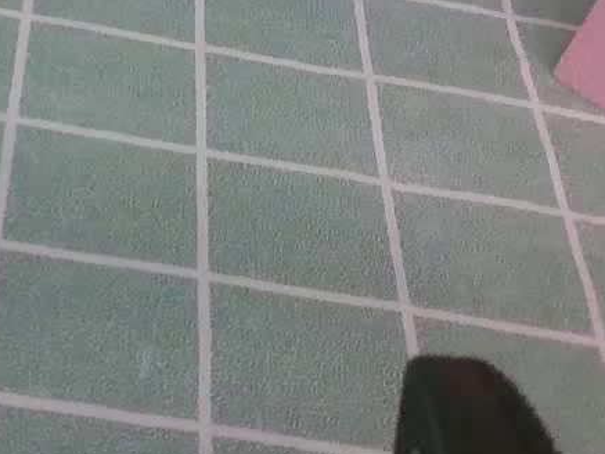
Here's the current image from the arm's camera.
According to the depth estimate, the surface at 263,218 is 0.29 m from the camera.
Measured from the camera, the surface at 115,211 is 0.28 m away.
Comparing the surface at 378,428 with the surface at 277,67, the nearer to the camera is the surface at 378,428.
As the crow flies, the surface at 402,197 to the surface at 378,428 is 0.07 m.
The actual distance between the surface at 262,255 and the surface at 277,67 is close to 0.07 m.
